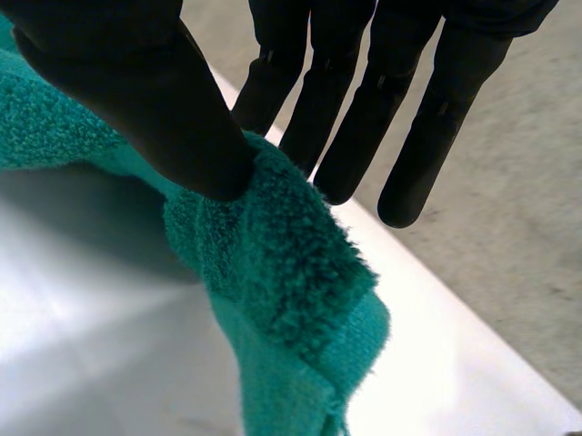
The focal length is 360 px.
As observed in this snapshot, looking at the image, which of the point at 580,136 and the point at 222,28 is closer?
the point at 580,136

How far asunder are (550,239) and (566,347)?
0.16 m

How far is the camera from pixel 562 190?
0.51 metres

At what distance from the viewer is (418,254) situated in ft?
2.00

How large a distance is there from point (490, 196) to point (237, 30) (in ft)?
1.93

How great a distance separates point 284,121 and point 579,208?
0.50 m

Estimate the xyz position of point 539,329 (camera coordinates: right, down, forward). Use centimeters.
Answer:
(38.0, 17.3, 53.5)

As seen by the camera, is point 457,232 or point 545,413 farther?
point 457,232

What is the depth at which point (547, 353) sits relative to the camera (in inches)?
21.01

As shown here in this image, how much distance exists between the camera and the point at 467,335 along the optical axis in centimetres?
50.3

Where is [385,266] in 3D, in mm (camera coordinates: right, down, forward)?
(143, 76, 528)

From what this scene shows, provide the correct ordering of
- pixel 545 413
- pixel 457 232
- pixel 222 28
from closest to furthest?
1. pixel 545 413
2. pixel 457 232
3. pixel 222 28

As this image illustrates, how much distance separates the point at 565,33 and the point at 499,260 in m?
0.33

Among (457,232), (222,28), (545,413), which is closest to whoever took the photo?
(545,413)

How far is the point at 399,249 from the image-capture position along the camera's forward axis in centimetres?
60.1

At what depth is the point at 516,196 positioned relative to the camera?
1.749 feet

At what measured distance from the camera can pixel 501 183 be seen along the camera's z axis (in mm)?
541

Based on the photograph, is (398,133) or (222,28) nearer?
(398,133)

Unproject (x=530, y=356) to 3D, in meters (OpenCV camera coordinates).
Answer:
(0.373, 0.218, 0.545)

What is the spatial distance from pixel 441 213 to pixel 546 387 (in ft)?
0.97

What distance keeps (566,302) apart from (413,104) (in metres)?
0.38

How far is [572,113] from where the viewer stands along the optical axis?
0.49 meters

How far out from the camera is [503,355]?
51.8 centimetres
